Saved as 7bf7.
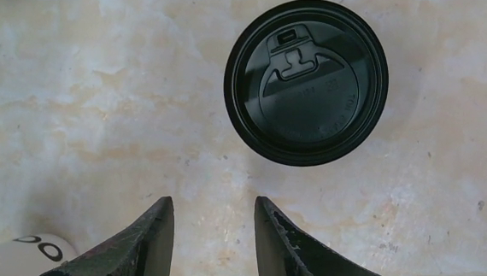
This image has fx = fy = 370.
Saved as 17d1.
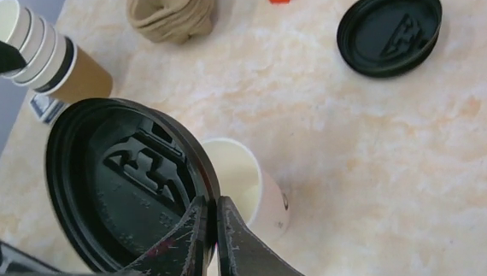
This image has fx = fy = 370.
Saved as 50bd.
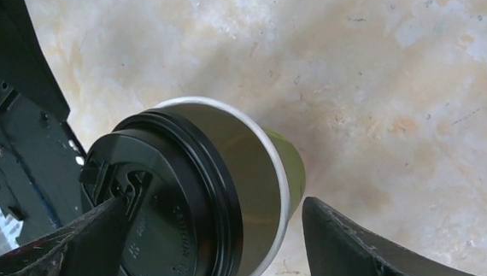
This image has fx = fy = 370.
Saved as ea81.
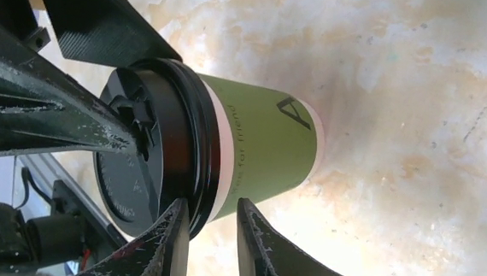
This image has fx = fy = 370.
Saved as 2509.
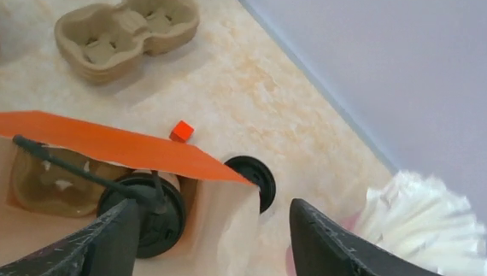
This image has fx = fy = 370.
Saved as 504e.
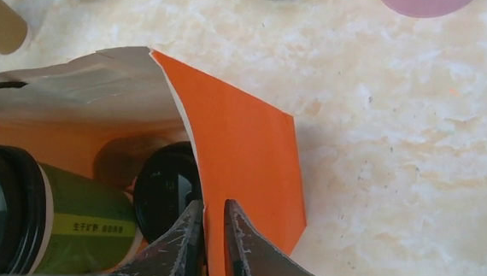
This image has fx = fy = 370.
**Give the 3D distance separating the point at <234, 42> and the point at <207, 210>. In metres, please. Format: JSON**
{"estimate_m": 0.355}

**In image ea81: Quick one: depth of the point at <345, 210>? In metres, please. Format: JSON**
{"estimate_m": 0.227}

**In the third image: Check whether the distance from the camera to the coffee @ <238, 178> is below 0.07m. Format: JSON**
{"estimate": false}

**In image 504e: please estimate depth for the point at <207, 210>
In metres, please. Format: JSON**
{"estimate_m": 0.133}

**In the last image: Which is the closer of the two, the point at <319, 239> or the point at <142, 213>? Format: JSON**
{"estimate": "point at <142, 213>"}

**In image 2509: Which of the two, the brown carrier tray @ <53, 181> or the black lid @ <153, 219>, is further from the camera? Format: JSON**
{"estimate": "brown carrier tray"}

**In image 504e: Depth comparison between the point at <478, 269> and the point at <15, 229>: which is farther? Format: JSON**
{"estimate": "point at <478, 269>"}

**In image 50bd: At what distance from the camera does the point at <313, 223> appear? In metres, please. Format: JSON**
{"estimate_m": 0.136}

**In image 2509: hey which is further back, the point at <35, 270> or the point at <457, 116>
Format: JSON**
{"estimate": "point at <457, 116>"}

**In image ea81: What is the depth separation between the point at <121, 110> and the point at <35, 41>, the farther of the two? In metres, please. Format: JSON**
{"estimate_m": 0.041}

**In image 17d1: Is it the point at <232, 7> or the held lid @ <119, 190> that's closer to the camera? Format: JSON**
{"estimate": "held lid @ <119, 190>"}

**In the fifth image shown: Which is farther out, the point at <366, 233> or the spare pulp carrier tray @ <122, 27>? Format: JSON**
{"estimate": "spare pulp carrier tray @ <122, 27>"}

